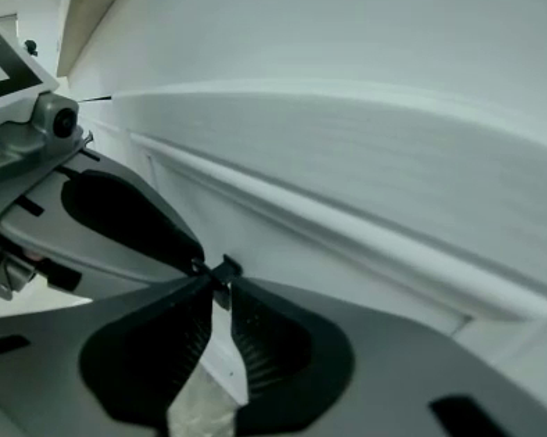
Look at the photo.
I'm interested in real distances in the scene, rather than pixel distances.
Input: Next, the distance between the point at x=118, y=269 and the point at x=111, y=49. Round it. Spell it out.
Output: Eight inches
Input: Next, the distance between the point at x=53, y=139 and the point at x=85, y=52. Round it. Spell it out.
Output: Eleven inches
Input: Next, the distance between the point at x=115, y=65 and the point at x=82, y=20. Round it. Spell it out.
Output: Three inches
Input: Which is nearer to the camera, would you say: the point at x=45, y=257 or the point at x=82, y=20?
Output: The point at x=45, y=257
Input: Who's farther from the camera here, the point at x=85, y=52 or the point at x=118, y=269?
Output: The point at x=85, y=52
